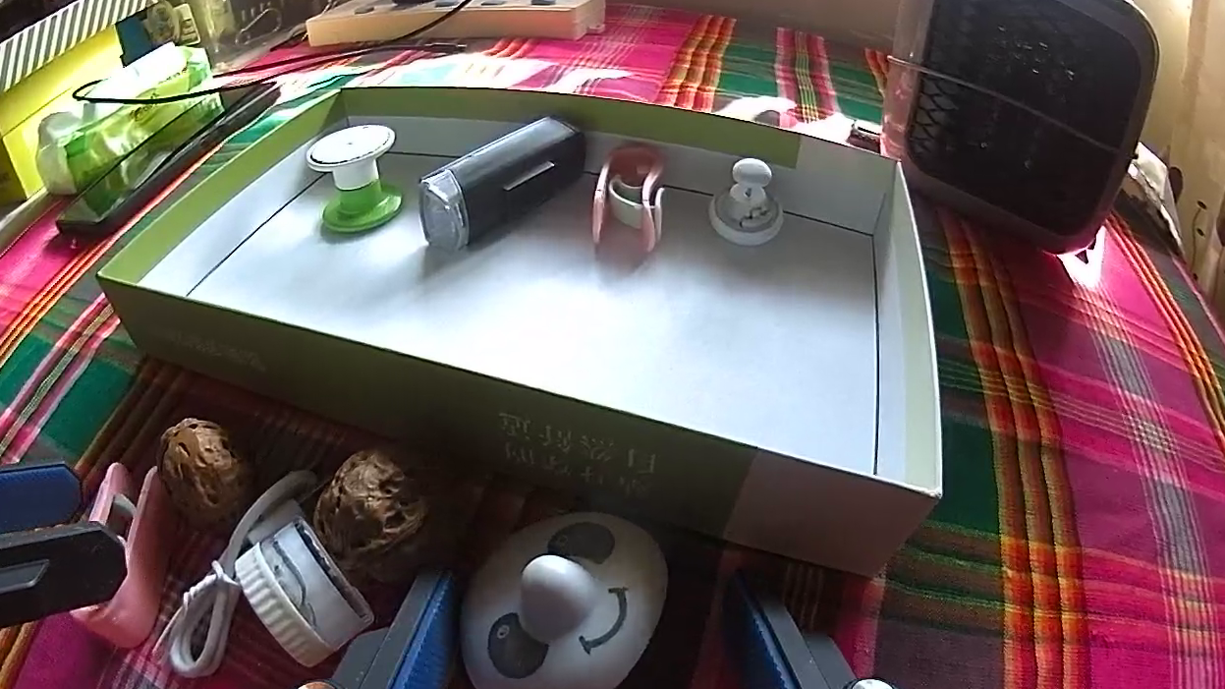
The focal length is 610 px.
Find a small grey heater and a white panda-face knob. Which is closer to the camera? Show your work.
Small grey heater: pixel (1019, 91), depth ≈ 16.5 cm
White panda-face knob: pixel (562, 616), depth ≈ 9.8 cm
Depths: 9.8 < 16.5
Closer to the camera: white panda-face knob
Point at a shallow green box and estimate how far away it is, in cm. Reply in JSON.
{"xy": [434, 384], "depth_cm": 12.0}
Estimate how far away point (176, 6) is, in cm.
38.4
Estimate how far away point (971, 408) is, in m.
0.155
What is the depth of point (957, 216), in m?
0.221
